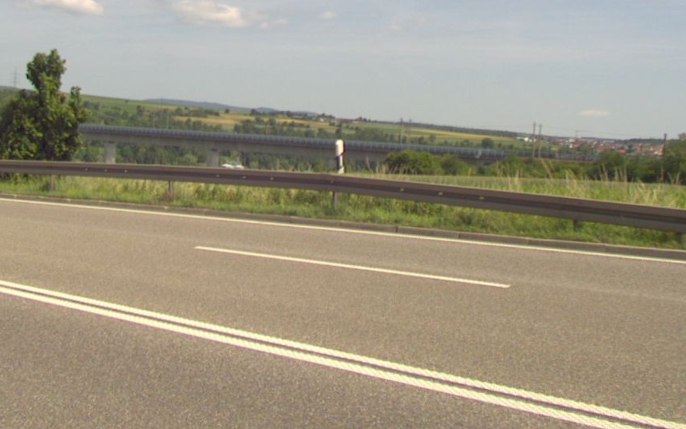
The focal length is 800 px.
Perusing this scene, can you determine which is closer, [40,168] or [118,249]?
[118,249]

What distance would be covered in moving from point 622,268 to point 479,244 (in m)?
2.26

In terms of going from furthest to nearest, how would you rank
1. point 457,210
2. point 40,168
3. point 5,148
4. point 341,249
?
point 5,148 > point 40,168 > point 457,210 > point 341,249

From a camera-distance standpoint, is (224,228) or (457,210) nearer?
(224,228)

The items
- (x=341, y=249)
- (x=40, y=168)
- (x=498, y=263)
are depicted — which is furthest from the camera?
(x=40, y=168)

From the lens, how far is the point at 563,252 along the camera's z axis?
428 inches

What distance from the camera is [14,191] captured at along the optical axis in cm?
1909

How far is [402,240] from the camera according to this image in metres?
11.6

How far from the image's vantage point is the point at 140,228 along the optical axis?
1280cm

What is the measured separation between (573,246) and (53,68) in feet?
54.5

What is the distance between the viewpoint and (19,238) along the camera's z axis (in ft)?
36.6

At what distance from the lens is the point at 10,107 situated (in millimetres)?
23055

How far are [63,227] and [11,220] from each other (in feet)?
5.26

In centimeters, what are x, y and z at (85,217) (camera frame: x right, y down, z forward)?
(-483, 9, 1451)

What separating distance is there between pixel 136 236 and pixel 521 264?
538 centimetres

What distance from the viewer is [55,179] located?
59.5 ft

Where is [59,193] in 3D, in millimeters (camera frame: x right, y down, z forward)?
(-6701, -427, 18201)

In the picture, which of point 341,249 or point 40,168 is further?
point 40,168

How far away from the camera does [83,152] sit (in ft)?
73.6

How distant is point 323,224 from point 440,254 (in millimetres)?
3283

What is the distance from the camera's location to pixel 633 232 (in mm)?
11414

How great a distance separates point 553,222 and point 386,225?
2.46m

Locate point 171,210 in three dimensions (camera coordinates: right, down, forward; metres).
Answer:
(-3.33, -0.06, 15.20)
